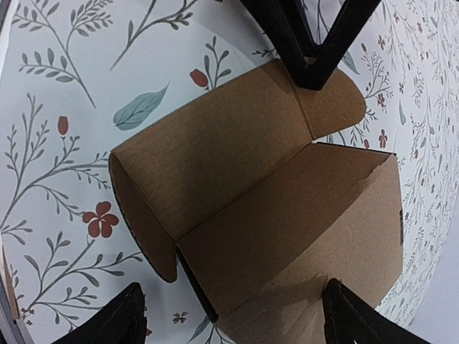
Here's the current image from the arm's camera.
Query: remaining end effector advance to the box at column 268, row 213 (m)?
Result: The box at column 268, row 213 is 0.029 meters ahead.
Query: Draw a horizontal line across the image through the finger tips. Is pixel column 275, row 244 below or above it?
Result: In the image, pixel column 275, row 244 is above the finger tips.
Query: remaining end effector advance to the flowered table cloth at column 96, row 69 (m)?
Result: The flowered table cloth at column 96, row 69 is 0.043 meters ahead.
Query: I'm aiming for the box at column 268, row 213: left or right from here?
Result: Looks like right.
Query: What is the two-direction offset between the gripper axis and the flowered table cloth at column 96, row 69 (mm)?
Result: Aligning the claw with the flowered table cloth at column 96, row 69 in the gripper's own frame takes 63 millimeters left and 90 millimeters up.
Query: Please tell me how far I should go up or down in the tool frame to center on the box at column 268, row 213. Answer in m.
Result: The TCP, moving up or down in gripper coordinates to center on the box at column 268, row 213, needs to go 0.023 meters up.
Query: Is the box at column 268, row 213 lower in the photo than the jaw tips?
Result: No.
